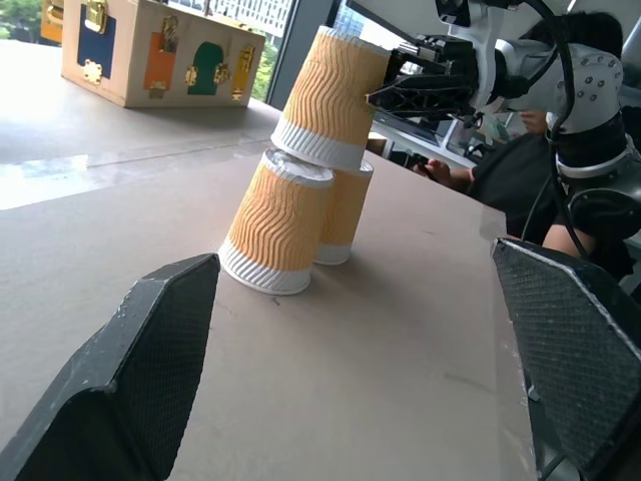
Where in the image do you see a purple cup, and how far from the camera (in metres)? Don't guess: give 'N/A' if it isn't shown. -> N/A
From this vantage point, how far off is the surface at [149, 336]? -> Maybe 0.065 metres.
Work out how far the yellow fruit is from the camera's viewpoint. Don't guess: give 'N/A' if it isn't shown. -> N/A
